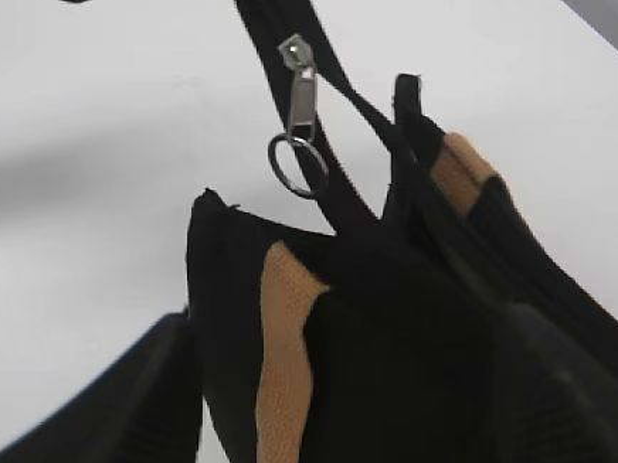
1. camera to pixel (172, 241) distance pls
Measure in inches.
18.4
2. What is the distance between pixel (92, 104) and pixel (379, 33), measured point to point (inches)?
9.5
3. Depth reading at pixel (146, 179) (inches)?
19.9
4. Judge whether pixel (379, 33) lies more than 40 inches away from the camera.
Nope.
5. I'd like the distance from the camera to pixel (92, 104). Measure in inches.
21.9
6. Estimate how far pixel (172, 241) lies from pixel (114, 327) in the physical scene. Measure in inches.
2.7
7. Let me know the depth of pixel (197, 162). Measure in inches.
20.2
